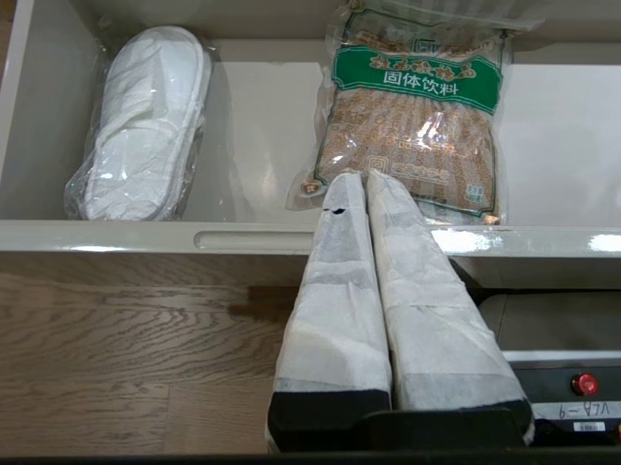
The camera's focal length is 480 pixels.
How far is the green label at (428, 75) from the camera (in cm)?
54.7
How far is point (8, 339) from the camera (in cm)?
88.1
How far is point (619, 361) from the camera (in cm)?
63.3
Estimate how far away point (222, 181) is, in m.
0.549
